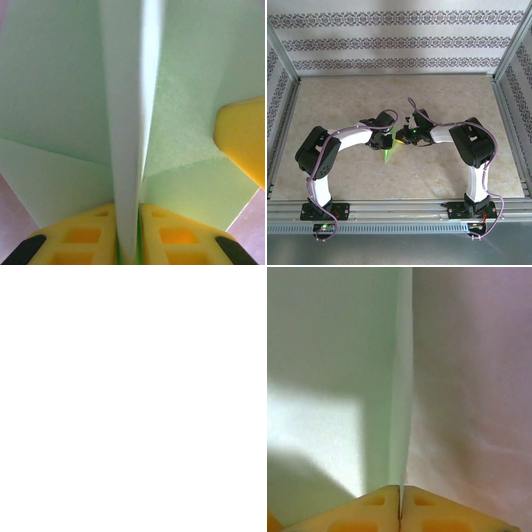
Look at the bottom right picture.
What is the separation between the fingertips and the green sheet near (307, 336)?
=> 5.7 centimeters
